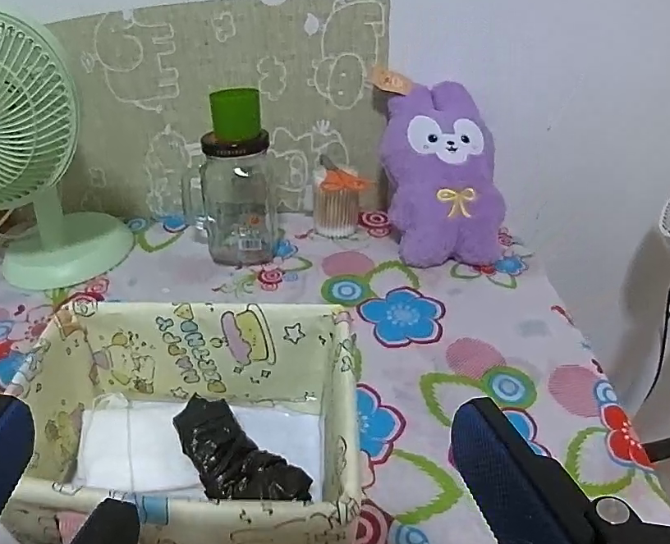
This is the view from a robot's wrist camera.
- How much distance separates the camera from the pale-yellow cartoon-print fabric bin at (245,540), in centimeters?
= 20.4
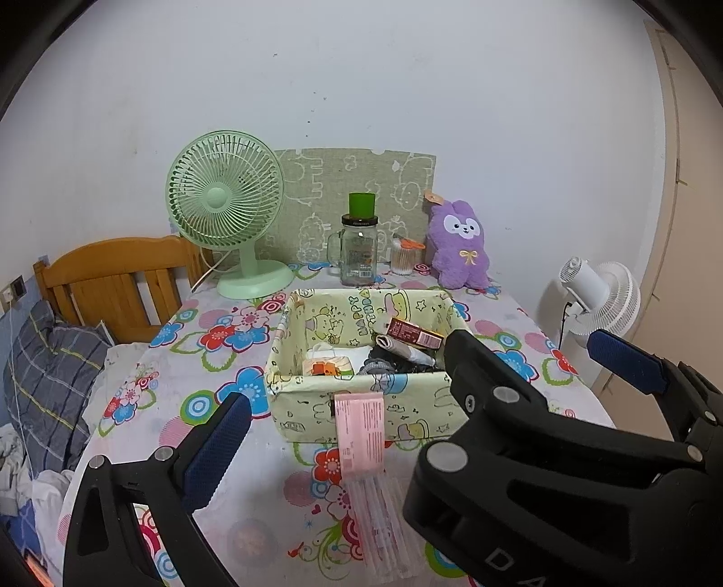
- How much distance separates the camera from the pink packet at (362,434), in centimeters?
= 21.7
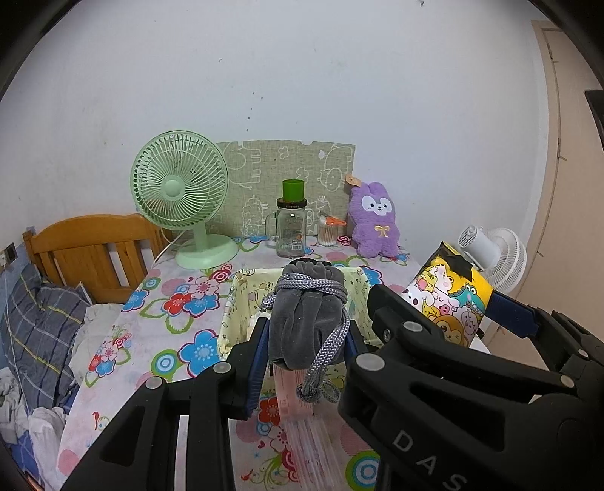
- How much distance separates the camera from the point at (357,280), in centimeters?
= 35.9
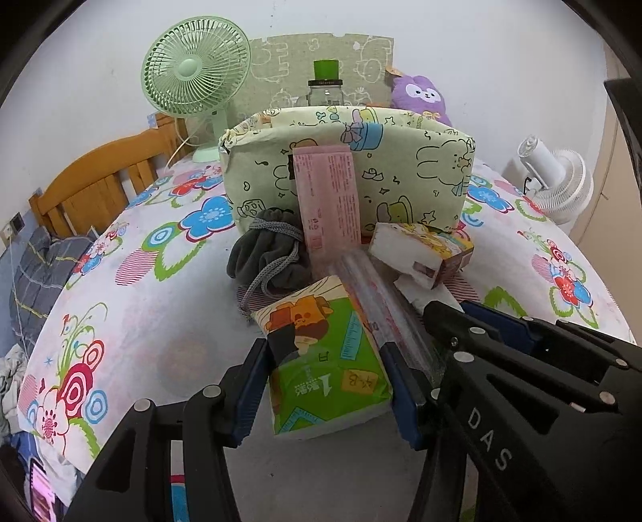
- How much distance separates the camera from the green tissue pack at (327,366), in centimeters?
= 9.8
